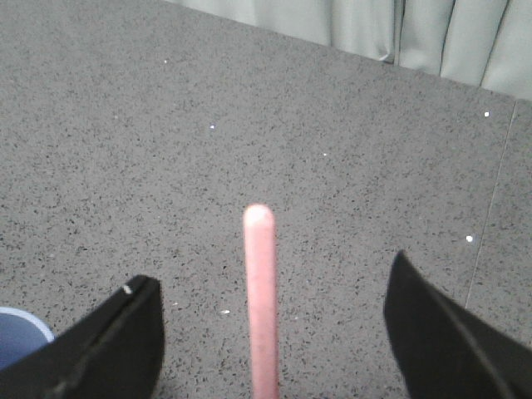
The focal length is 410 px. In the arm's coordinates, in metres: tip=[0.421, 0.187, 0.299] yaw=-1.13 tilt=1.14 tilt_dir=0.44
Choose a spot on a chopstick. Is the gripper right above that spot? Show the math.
Chopstick: pixel (258, 290)
Going straight down, the gripper lands at: (273, 302)
Gap right in the picture ≈ -0.004 m
Gap up in the picture ≈ -0.005 m, ignoring height (the point only appears above the landing spot because of the viewpoint)
Picture right, in the arm's axes = (cos(yaw), sin(yaw)) = (cos(-1.13), sin(-1.13)) = (0.427, -0.904)
Picture up, in the arm's axes = (-sin(yaw), cos(yaw)) = (0.904, 0.427)
Move = gap right * picture right + gap up * picture up = -0.004 * (0.427, -0.904) + (-0.005) * (0.904, 0.427) = (-0.006, 0.001) m
New position = tip + move = (0.421, 0.187) + (-0.006, 0.001) = (0.415, 0.188) m
Length of the move = sqrt((-0.006)^2 + 0.001^2) = 0.006 m
Lined up (within 0.02 m)? 0.006 < 0.02, so yes
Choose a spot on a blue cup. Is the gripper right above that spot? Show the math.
Blue cup: pixel (18, 334)
Going straight down, the gripper lands at: (273, 302)
Gap right in the picture ≈ -0.119 m
Gap up in the picture ≈ 0.029 m, ignoring height (the point only appears below the landing spot because of the viewpoint)
Picture right, in the arm's axes = (cos(yaw), sin(yaw)) = (cos(-1.13), sin(-1.13)) = (0.427, -0.904)
Picture up, in the arm's axes = (-sin(yaw), cos(yaw)) = (0.904, 0.427)
Move = gap right * picture right + gap up * picture up = -0.119 * (0.427, -0.904) + 0.029 * (0.904, 0.427) = (-0.025, 0.120) m
New position = tip + move = (0.421, 0.187) + (-0.025, 0.120) = (0.396, 0.307) m
Length of the move = sqrt((-0.025)^2 + 0.120^2) = 0.123 m
Lined up (within 0.02 m)? 0.123 >= 0.02, so no
